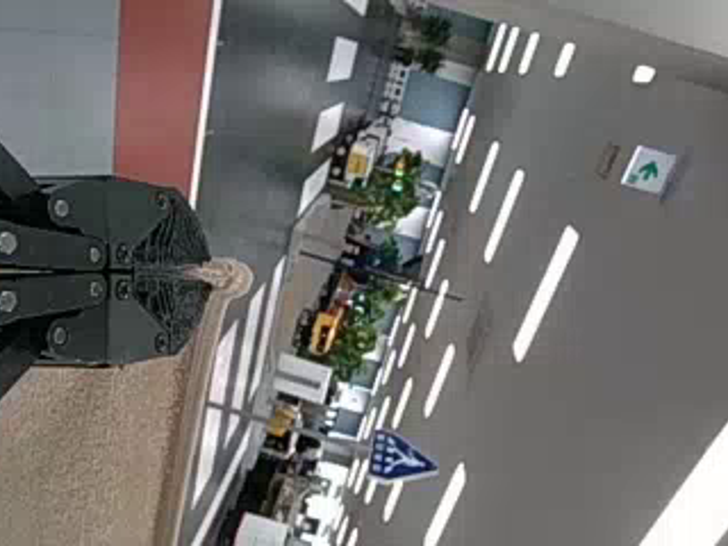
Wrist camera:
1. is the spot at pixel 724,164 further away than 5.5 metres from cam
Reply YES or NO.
NO
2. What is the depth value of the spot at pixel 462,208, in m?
9.67
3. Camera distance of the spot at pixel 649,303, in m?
2.68
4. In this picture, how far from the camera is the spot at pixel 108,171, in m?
2.09
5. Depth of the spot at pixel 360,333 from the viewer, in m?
11.31
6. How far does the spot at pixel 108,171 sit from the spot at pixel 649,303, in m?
2.79
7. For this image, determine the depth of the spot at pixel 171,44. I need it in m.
2.30
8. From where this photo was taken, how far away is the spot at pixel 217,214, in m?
3.63
